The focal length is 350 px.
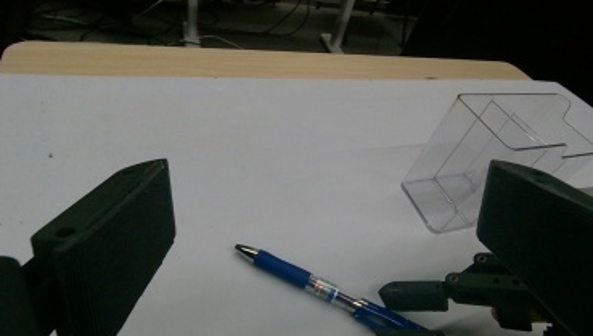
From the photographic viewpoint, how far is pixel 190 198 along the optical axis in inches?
10.58

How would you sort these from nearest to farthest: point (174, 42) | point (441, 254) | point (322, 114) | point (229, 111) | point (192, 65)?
1. point (441, 254)
2. point (229, 111)
3. point (322, 114)
4. point (192, 65)
5. point (174, 42)

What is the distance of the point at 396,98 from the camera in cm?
43.9

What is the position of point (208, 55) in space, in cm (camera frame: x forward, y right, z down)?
(44.9, -11.3, -14.4)

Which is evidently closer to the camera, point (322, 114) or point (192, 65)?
point (322, 114)

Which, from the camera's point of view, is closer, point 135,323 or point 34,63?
point 135,323

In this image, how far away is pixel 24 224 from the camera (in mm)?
226

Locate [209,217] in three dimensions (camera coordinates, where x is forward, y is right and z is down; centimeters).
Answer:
(26.0, -6.4, 3.7)

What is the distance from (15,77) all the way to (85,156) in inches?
4.82

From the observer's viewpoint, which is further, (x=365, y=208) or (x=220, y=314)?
(x=365, y=208)

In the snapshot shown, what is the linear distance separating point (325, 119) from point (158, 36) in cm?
149.7

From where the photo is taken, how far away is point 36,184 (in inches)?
9.78

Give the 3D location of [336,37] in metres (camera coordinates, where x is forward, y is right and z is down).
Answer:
(1.800, 0.208, -0.671)

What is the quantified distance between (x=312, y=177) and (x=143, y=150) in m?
0.14

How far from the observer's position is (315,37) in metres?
1.94

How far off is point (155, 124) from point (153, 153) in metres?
0.04

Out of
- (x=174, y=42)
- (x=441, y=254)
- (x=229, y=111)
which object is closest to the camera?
(x=441, y=254)

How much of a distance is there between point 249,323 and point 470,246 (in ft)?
0.65

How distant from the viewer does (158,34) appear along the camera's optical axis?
5.280 ft

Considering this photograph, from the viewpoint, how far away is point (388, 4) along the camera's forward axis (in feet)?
7.47

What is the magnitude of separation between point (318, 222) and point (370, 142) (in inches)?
5.02

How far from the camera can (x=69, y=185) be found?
25.4 cm

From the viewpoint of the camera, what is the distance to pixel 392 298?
0.755 ft
